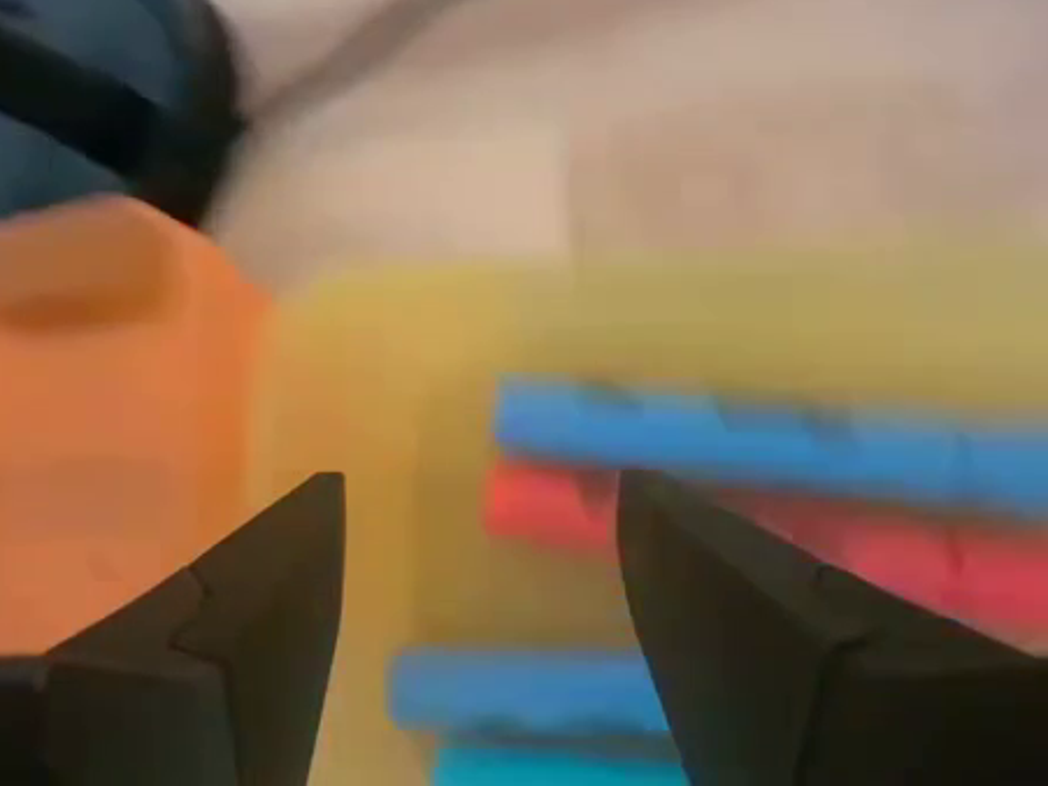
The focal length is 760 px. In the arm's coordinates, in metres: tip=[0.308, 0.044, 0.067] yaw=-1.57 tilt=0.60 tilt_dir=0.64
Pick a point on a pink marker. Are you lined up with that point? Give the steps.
Pink marker: pixel (1032, 587)
Spot straight below the gripper: (575, 485)
Gap right in the picture ≈ 0.086 m
Gap up in the picture ≈ -0.018 m
Picture right, in the arm's axes = (cos(yaw), sin(yaw)) = (cos(-1.57), sin(-1.57)) = (0.001, -1.000)
Picture up, in the arm's axes = (-sin(yaw), cos(yaw)) = (1.000, 0.001)
Move = gap right × picture right + gap up × picture up = 0.086 × (0.001, -1.000) + (-0.018) × (1.000, 0.001) = (-0.018, -0.086) m
New position = tip + move = (0.308, 0.044) + (-0.018, -0.086) = (0.290, -0.042) m
Distance to move = √((-0.018)² + (-0.086)²) = 0.088 m
Lined up (within 0.02 m)? 0.088 ≥ 0.02, so no
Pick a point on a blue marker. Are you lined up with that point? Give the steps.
Blue marker: pixel (1007, 470)
Spot straight below the gripper: (575, 485)
Gap right in the picture ≈ 0.083 m
Gap up in the picture ≈ 0.004 m
Picture right, in the arm's axes = (cos(yaw), sin(yaw)) = (cos(-1.57), sin(-1.57)) = (0.001, -1.000)
Picture up, in the arm's axes = (-sin(yaw), cos(yaw)) = (1.000, 0.001)
Move = gap right × picture right + gap up × picture up = 0.083 × (0.001, -1.000) + 0.004 × (1.000, 0.001) = (0.004, -0.083) m
New position = tip + move = (0.308, 0.044) + (0.004, -0.083) = (0.312, -0.039) m
Distance to move = √(0.004² + (-0.083)²) = 0.083 m
Lined up (within 0.02 m)? 0.083 ≥ 0.02, so no
